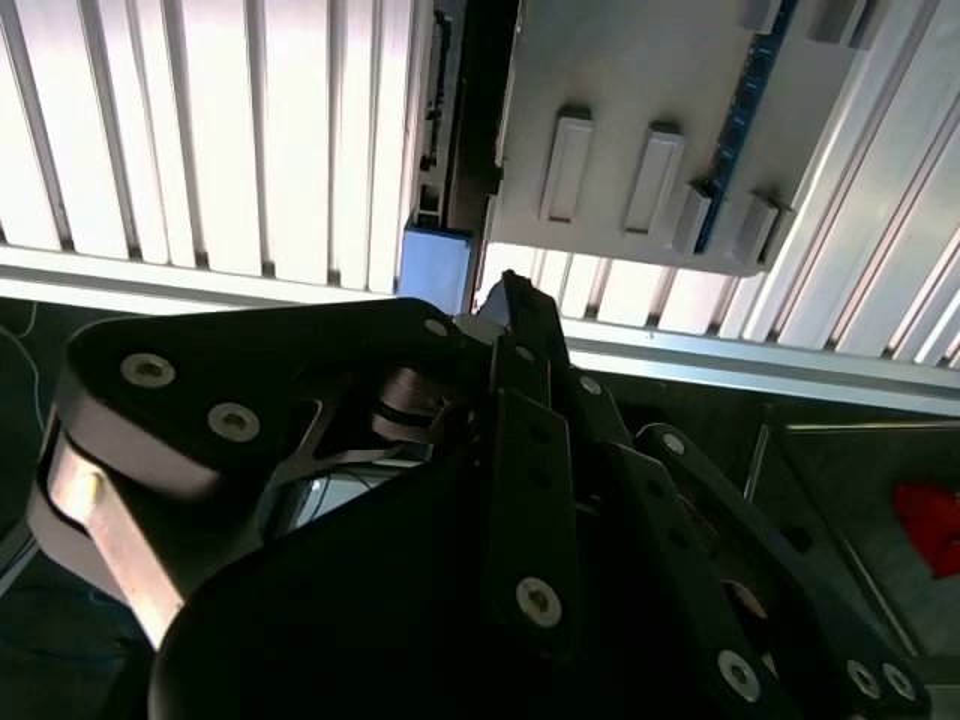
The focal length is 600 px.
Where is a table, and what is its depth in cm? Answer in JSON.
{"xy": [227, 135], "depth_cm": 31.6}
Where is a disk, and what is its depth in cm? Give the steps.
Pixel: (438, 269)
Endpoints: (403, 265), (471, 275)
Size in the image = √((471 − 403)² + (275 − 265)²) = 69 px
Physical size ≈ 2.1 cm
Depth = focal length × physical size ÷ size in the image = 600 × 2.1 ÷ 69 = 18.3 cm
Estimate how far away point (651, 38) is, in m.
0.280
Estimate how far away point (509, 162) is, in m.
0.311
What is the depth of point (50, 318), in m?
1.372
